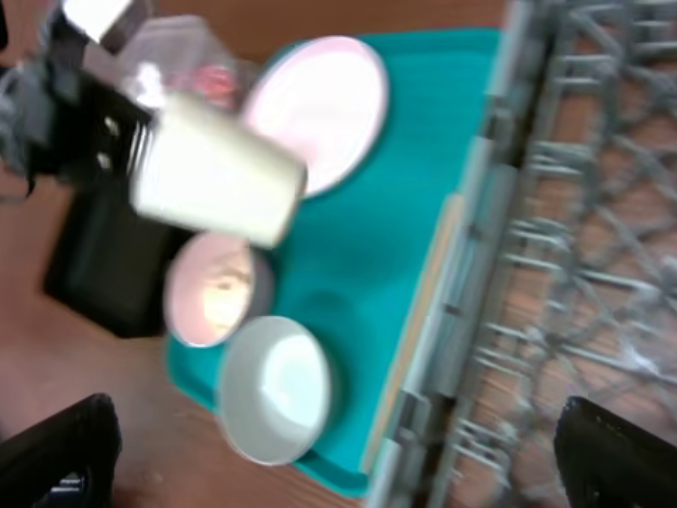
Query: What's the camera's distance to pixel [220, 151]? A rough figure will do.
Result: 239 mm
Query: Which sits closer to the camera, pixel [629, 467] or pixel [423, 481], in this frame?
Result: pixel [629, 467]
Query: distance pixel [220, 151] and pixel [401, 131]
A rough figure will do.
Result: 241 mm
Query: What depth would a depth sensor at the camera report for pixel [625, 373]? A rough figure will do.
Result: 289 mm
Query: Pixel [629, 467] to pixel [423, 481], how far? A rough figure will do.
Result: 260 mm
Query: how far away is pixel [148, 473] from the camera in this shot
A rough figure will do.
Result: 511 mm
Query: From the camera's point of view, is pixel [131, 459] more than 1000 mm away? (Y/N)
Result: N
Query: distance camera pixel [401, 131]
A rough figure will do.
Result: 437 mm
